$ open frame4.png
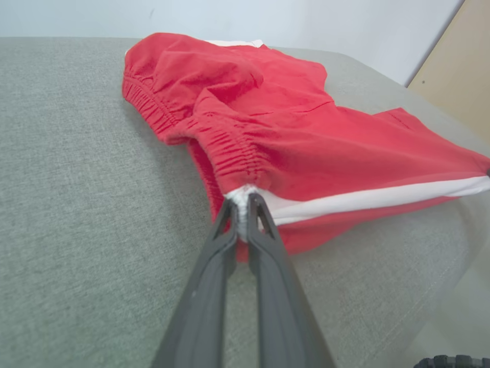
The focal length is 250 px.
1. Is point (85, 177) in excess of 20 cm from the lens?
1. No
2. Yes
1
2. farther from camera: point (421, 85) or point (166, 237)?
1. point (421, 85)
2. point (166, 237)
1
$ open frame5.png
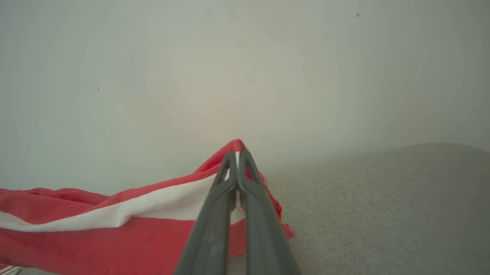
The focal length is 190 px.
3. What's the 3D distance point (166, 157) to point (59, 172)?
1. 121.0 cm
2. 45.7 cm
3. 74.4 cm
2
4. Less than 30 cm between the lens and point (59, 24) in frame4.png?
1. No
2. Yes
1
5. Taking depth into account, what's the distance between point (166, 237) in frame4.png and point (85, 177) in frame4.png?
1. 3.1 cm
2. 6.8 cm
2
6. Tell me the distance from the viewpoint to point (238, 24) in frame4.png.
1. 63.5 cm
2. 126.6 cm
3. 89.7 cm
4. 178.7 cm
1
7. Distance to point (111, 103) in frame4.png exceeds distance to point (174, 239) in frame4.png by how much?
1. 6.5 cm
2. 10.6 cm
1
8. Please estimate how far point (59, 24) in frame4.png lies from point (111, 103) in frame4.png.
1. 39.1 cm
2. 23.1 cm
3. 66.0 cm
1
